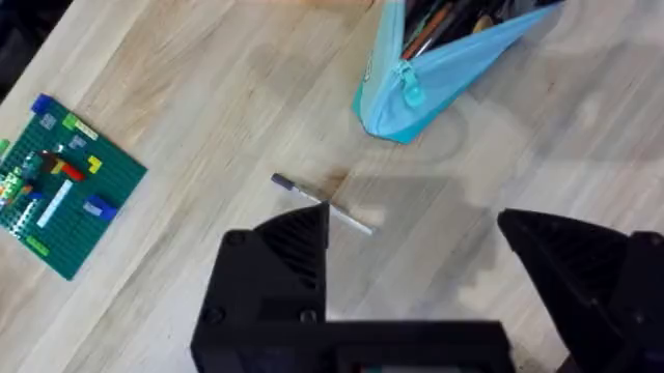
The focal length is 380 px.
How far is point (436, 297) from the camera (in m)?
0.397
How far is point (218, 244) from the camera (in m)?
0.427
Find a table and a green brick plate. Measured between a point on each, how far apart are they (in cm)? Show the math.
Table: pixel (208, 104), depth ~ 44.1 cm
Green brick plate: pixel (57, 187), depth ~ 44.6 cm
Gap across the image ~ 20.4 cm
Depth gap = 44.6 - 44.1 = 0.5 cm
Distance = sqrt(gap across the image**2 + depth gap**2) = sqrt(20.4**2 + 0.5**2) = 20.4 cm
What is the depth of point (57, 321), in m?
0.440
